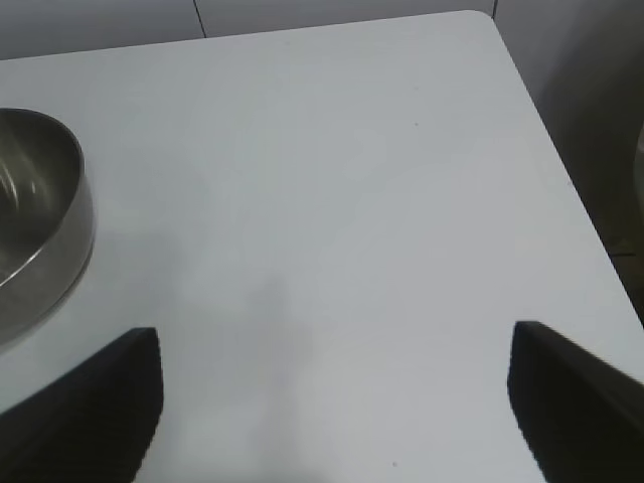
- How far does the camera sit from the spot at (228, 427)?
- Roughly 33.3 cm.
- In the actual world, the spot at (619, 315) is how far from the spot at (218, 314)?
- Roughly 28.8 cm.
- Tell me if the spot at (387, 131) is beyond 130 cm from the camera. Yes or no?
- No.
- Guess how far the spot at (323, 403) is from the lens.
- Roughly 33.9 cm.
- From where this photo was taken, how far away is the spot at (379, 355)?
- Roughly 35.8 cm.
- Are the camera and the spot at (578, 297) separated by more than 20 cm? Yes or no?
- Yes.
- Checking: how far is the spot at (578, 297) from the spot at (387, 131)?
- Roughly 23.8 cm.
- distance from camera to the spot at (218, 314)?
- Roughly 39.0 cm.
